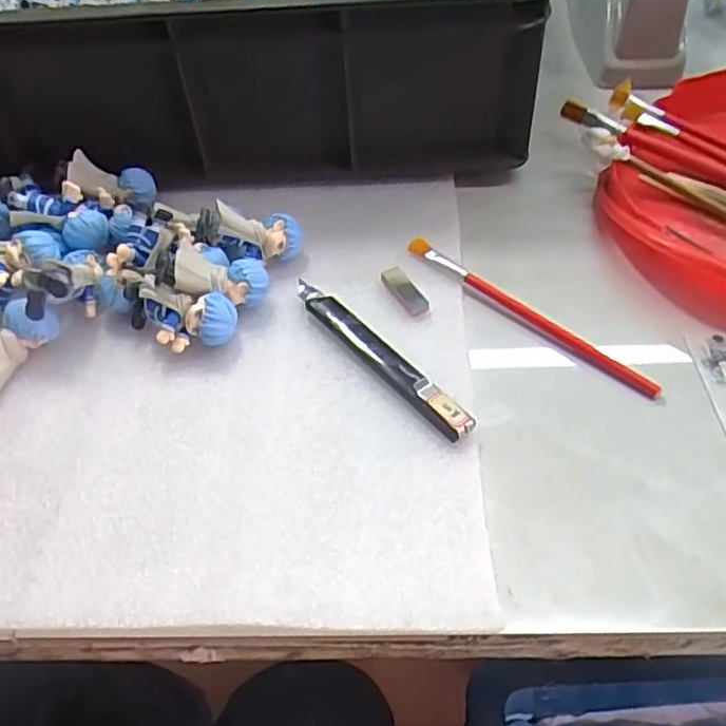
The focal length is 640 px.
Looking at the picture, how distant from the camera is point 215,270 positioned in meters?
0.355

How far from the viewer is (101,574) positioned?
0.273 metres

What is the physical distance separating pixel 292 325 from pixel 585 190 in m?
0.231

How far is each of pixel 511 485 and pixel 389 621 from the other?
8.6 centimetres

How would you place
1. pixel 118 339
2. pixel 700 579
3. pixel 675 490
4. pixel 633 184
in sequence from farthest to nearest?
pixel 633 184 → pixel 118 339 → pixel 675 490 → pixel 700 579

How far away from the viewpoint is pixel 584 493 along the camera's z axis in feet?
0.953

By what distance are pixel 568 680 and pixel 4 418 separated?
347mm

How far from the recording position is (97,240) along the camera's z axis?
0.380m

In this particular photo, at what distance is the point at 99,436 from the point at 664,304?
1.054 ft

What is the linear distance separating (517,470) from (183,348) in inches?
7.26

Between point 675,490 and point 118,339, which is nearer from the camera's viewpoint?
point 675,490

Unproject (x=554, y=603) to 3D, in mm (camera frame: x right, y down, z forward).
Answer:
(78, 98, 262)

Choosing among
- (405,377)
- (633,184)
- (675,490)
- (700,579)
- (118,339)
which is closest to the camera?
(700,579)

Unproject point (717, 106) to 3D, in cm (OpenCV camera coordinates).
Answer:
(26.6, -19.3, 48.9)

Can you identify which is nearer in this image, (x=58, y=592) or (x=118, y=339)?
(x=58, y=592)

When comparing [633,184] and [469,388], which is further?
[633,184]

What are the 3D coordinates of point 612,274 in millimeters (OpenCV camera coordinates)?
(153, -54, 397)

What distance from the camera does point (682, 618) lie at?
0.833 feet

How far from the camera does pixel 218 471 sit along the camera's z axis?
0.989 ft

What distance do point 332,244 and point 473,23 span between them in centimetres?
15.4

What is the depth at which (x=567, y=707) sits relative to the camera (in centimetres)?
41.0

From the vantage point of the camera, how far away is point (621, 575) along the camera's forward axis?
0.268 meters

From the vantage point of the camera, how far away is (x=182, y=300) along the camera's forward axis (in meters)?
0.345
